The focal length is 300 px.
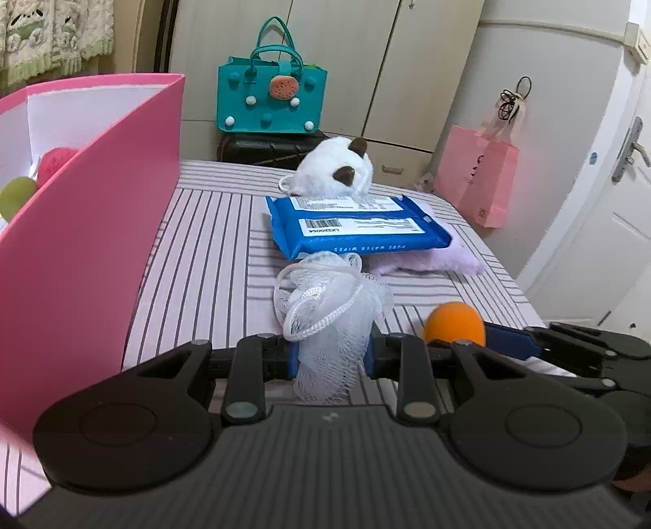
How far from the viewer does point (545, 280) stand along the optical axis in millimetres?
780

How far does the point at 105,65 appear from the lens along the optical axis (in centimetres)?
69.9

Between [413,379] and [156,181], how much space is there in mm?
209

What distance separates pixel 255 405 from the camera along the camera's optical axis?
0.061m

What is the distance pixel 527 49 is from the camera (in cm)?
66.1

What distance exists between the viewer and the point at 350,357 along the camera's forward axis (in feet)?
0.414

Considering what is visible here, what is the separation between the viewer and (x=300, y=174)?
0.880 feet

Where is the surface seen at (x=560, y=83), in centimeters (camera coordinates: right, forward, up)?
(65.1, 56.6, 47.2)

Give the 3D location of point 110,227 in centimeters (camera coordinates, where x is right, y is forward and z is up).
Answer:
(-10.2, 11.5, 1.1)

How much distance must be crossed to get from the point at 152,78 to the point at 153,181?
119mm

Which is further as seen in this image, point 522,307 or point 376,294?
point 522,307

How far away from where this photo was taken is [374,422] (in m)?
0.055

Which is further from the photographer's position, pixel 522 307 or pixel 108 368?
pixel 522 307

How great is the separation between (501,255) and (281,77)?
0.809 metres

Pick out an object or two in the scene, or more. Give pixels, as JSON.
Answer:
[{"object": "white mesh loofah", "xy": [334, 317]}]

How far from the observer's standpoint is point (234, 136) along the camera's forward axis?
0.768m

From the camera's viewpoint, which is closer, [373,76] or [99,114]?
[99,114]

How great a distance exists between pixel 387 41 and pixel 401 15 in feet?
0.382
